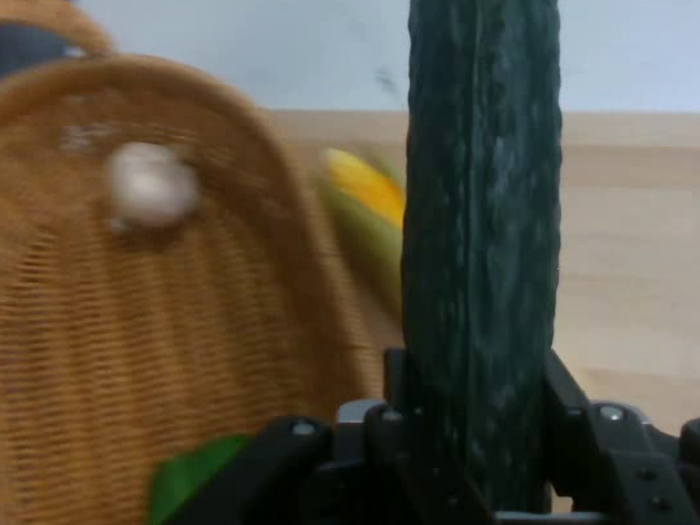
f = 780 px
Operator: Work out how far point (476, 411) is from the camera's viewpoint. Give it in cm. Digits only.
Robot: 14.4
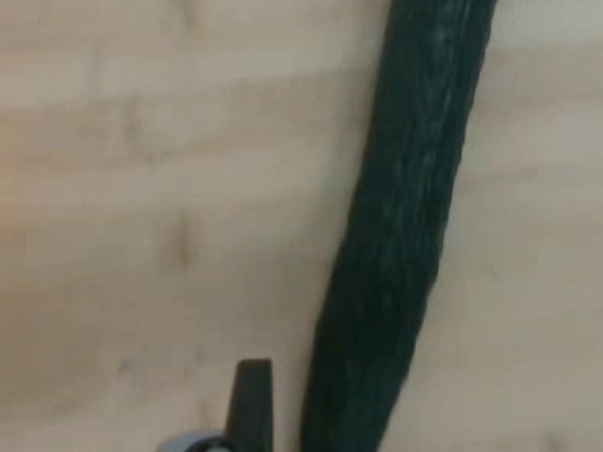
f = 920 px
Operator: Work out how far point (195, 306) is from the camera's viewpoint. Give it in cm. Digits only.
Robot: 34.5
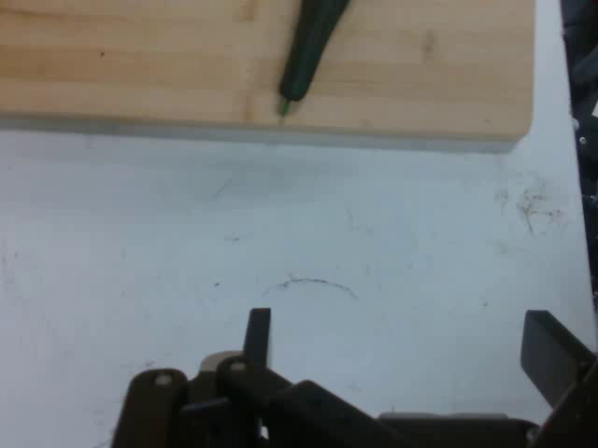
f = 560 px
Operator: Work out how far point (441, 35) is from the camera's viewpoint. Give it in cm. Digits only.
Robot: 33.0
